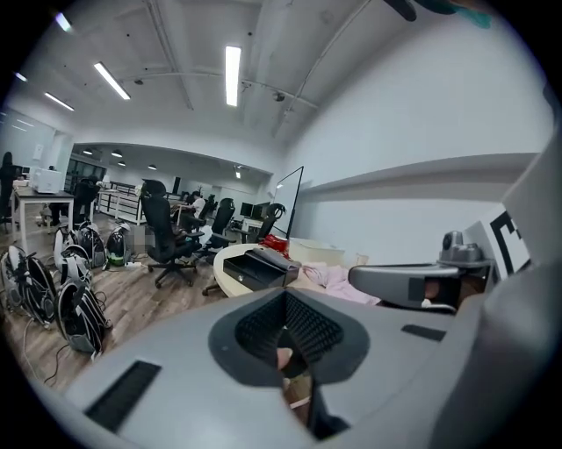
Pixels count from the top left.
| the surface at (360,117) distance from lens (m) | 0.93 |
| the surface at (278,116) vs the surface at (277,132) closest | surface at (278,116) |
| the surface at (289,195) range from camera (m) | 1.88 |
